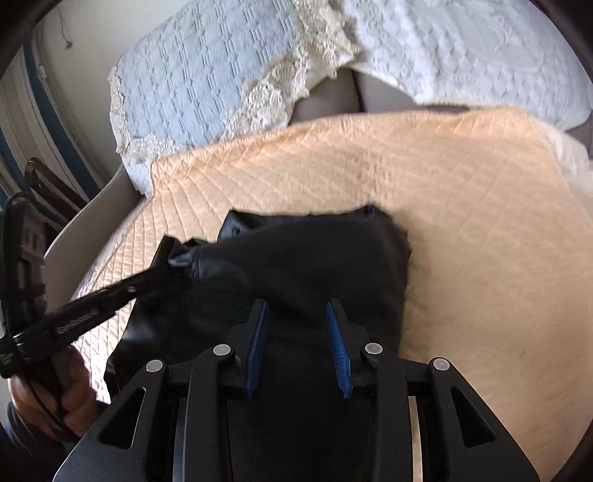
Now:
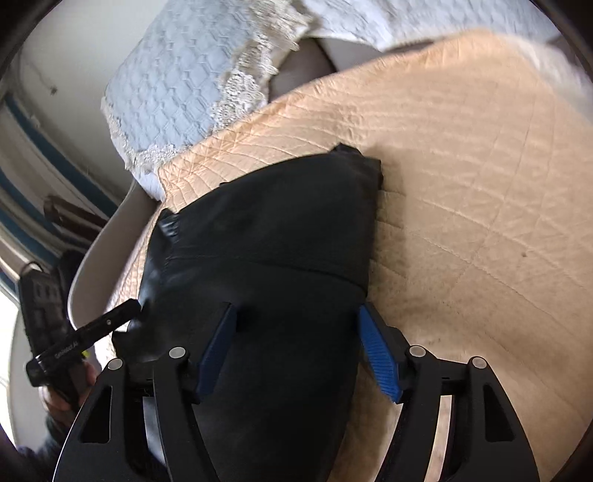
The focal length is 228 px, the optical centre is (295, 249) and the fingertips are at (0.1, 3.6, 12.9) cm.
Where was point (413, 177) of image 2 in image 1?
[440, 259]
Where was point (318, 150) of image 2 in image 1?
[342, 198]
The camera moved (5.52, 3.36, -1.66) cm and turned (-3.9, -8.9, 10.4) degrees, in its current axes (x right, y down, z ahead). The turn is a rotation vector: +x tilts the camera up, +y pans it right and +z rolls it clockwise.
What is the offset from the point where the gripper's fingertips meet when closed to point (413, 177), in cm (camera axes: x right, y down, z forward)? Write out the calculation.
Same point in image 1: (440, 259)
Lens distortion: too large to triangulate
Estimated depth ≈ 17.1 cm
Right of the camera ≈ 10.1 cm
Down from the camera ≈ -6.3 cm
Offset = (right, down, depth) - fingertips = (10.1, -6.3, 17.1) - (0.1, 3.6, 12.9) = (10.0, -9.9, 4.2) cm
Between the fingers? no
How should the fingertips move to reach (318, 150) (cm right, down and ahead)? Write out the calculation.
Same point in image 1: (342, 198)
Lens distortion: small
Without the rotation = (342, 198) rotated by (3.9, 8.9, -10.4) degrees = (369, 167)
Shift in x = 369 - 318 = 51 px
Pixels from centre = 369 - 295 = 74 px
Depth = (focal length · move right - pixels from centre · move ahead) / shift = (228 · 5.52 - 74 · (-1.66)) / 51 = (1258.56 - (-122.84)) / 51 = 1381.4 / 51 = 27.1 cm
Right of the camera ≈ 2.9 cm
Down from the camera ≈ -12.7 cm
Offset = (right, down, depth) - fingertips = (2.9, -12.7, 27.1) - (0.1, 3.6, 12.9) = (2.8, -16.3, 14.2) cm
Between the fingers? no
